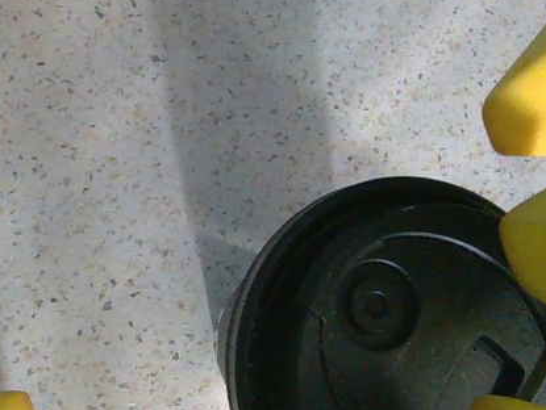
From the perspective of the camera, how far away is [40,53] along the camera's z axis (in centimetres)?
21.6

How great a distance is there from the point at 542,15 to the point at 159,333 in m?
0.266

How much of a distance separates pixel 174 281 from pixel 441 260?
0.127 metres

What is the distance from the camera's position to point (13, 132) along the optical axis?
0.206 metres

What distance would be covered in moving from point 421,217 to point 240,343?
0.157 ft

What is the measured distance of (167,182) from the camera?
220 millimetres

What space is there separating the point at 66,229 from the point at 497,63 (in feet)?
0.763

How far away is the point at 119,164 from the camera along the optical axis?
0.216 metres

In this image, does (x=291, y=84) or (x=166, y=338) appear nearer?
(x=166, y=338)

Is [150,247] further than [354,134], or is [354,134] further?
[354,134]

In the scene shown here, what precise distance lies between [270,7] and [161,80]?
0.217 feet

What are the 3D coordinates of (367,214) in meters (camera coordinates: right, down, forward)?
(0.021, 0.002, 0.118)

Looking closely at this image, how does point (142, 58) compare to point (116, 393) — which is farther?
point (142, 58)

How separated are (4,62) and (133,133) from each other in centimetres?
6.1

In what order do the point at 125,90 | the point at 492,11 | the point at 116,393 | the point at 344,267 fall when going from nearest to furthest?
the point at 344,267 → the point at 116,393 → the point at 125,90 → the point at 492,11

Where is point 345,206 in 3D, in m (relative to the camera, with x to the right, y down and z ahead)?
(0.016, 0.001, 0.118)

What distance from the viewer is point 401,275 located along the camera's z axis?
0.367 feet

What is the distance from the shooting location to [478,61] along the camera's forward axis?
0.278 metres

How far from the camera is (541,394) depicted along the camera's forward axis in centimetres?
11.4

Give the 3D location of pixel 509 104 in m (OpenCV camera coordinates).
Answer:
(0.057, -0.024, 0.128)

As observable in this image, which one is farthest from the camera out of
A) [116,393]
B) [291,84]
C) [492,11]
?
[492,11]

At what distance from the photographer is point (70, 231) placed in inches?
8.06

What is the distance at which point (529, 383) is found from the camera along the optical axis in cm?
11.4
